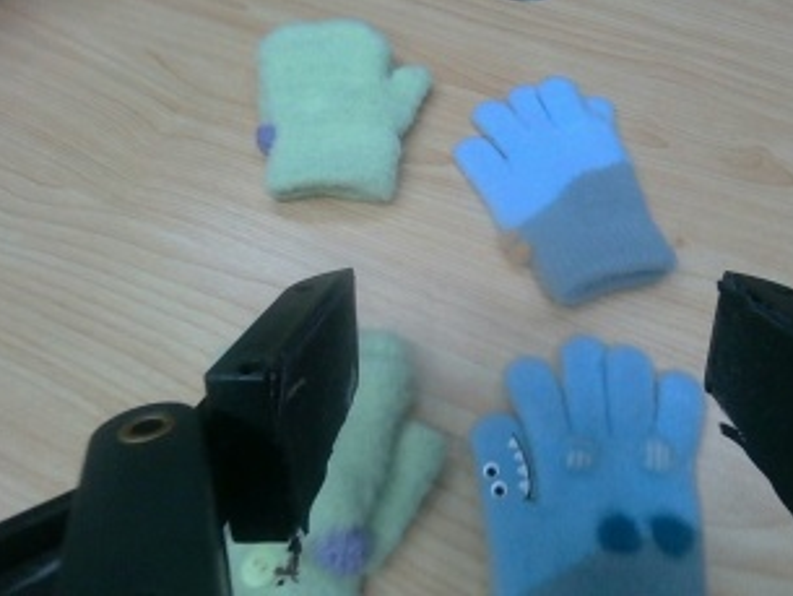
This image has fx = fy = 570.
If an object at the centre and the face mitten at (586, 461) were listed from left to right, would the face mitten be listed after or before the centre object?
After.
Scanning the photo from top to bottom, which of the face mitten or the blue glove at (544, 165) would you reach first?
The blue glove.
